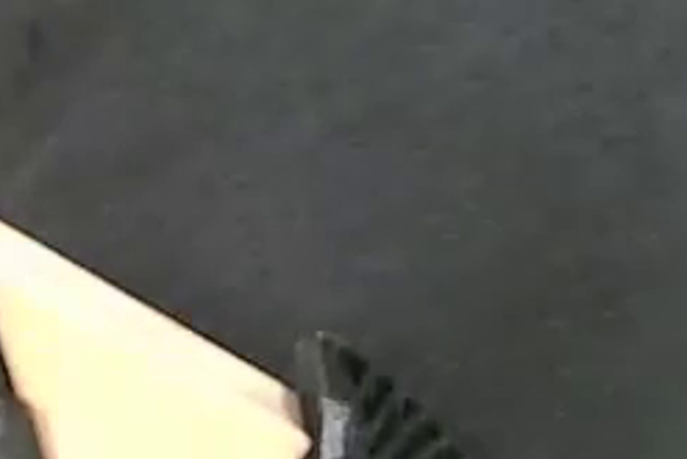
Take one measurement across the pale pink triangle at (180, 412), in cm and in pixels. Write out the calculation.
Physical span ≈ 2.7 cm
Edges: (42, 456), (278, 381)
Span in pixels = √((278 - 42)² + (456 - 381)²) = 248 px
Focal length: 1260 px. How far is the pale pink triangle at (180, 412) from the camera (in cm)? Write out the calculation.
Distance = focal length × physical span / span in pixels = 1260 × 2.7 / 248 = 13.7 cm
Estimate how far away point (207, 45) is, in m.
0.144
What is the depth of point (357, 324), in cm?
15.5
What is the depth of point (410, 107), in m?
0.153
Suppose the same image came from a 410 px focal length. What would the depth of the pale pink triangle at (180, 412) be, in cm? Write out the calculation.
Distance = focal length × physical span / span in pixels = 410 × 2.7 / 248 = 4.5 cm
